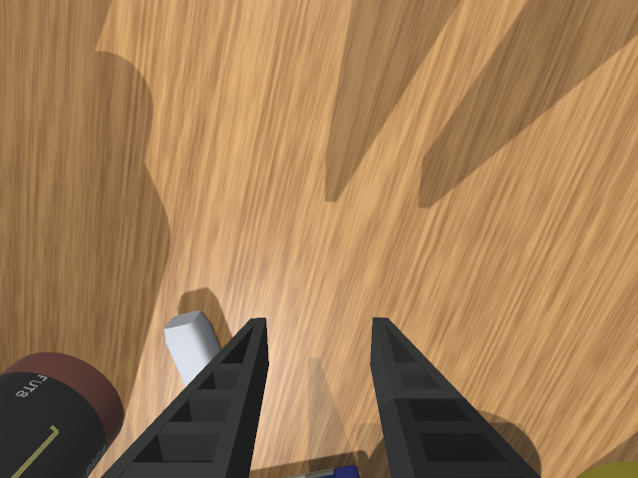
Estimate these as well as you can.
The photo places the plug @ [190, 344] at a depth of 0.154 m.
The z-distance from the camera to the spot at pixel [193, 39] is 0.132 m.
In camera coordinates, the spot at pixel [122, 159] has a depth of 0.147 m.
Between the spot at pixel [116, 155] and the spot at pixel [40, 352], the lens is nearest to the spot at pixel [116, 155].
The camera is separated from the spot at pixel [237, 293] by 0.162 m.
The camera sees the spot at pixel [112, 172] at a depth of 0.149 m.
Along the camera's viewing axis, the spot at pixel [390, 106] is 0.135 m out.
